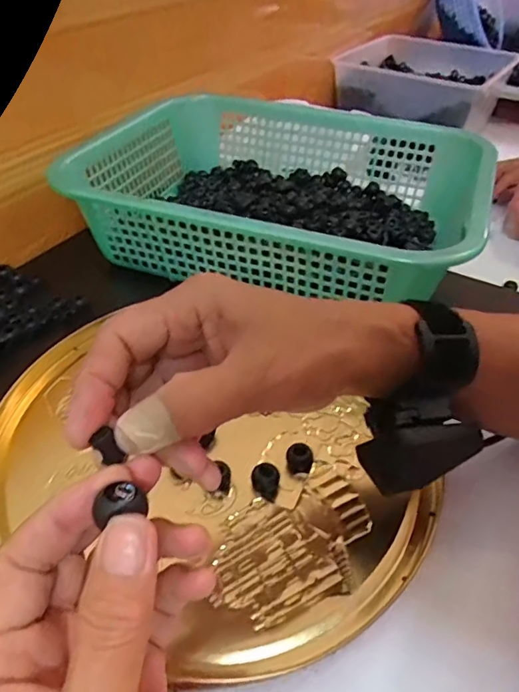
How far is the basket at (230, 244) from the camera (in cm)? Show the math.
Opposite edges: (45, 173), (489, 219)
Physical span ≈ 46.8 cm
Apparent span = √((489 − 45)² + (219 − 173)²) = 446 px
Focal length ≈ 490 px
Distance from the camera = focal length × physical span ÷ apparent span = 490 × 46.8 ÷ 446 = 51.4 cm
